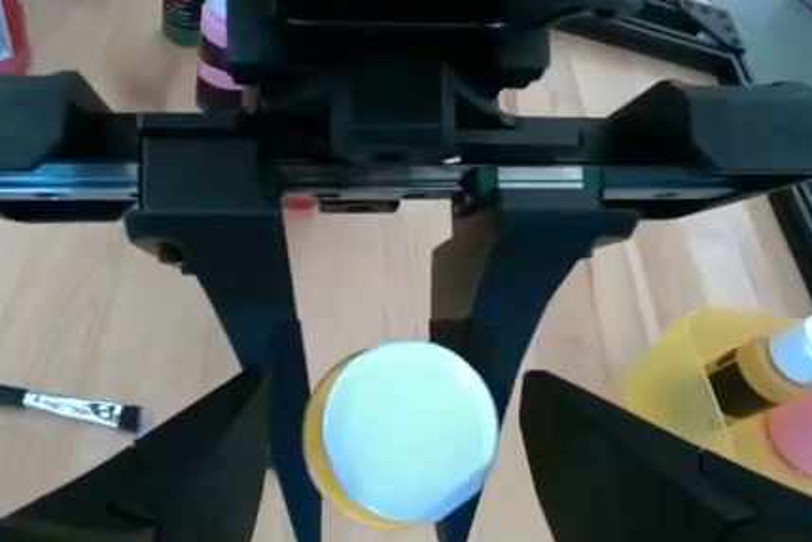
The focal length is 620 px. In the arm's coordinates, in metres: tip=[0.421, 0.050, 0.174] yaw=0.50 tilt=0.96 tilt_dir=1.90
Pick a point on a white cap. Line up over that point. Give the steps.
White cap: pixel (409, 412)
Spot straight below the gripper: (404, 395)
Gap right in the picture ≈ -0.003 m
Gap up in the picture ≈ -0.008 m
Picture right, in the arm's axes = (cos(yaw), sin(yaw)) = (cos(0.50), sin(0.50)) = (0.878, 0.479)
Picture up, in the arm's axes = (-sin(yaw), cos(yaw)) = (-0.479, 0.878)
Move = gap right × picture right + gap up × picture up = -0.003 × (0.878, 0.479) + (-0.008) × (-0.479, 0.878) = (0.001, -0.008) m
Target = tip + move = (0.421, 0.050) + (0.001, -0.008) = (0.422, 0.042) m
Distance to move = √(0.001² + (-0.008)²) = 0.008 m
Already lined up (within 0.02 m)? 0.008 < 0.02, so yes
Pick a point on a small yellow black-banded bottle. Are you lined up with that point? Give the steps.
Small yellow black-banded bottle: pixel (761, 372)
Spot straight below the gripper: (404, 395)
Gap right in the picture ≈ 0.230 m
Gap up in the picture ≈ 0.087 m
Picture right, in the arm's axes = (cos(yaw), sin(yaw)) = (cos(0.50), sin(0.50)) = (0.878, 0.479)
Picture up, in the arm's axes = (-sin(yaw), cos(yaw)) = (-0.479, 0.878)
Move = gap right × picture right + gap up × picture up = 0.230 × (0.878, 0.479) + 0.087 × (-0.479, 0.878) = (0.160, 0.187) m
Target = tip + move = (0.421, 0.050) + (0.160, 0.187) = (0.581, 0.237) m
Distance to move = √(0.160² + 0.187²) = 0.246 m
Lined up (within 0.02 m)? 0.246 ≥ 0.02, so no
